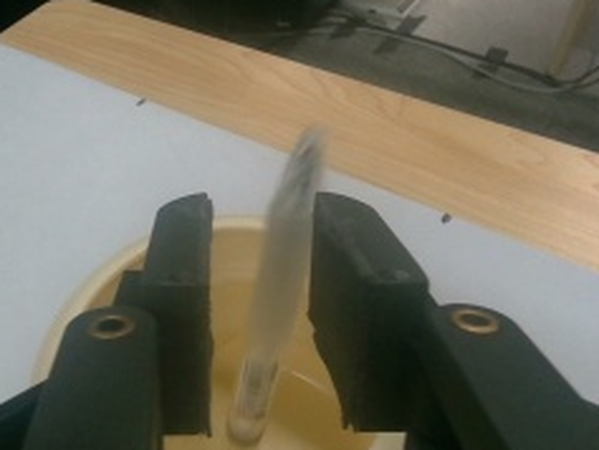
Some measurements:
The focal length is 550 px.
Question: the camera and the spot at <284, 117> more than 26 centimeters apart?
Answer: Yes.

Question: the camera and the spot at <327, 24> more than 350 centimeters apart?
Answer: No.

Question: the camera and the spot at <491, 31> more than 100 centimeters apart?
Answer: Yes.

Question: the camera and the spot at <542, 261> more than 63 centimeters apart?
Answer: No.

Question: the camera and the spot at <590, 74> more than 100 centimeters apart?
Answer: Yes.

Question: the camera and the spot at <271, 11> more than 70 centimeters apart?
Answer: Yes.

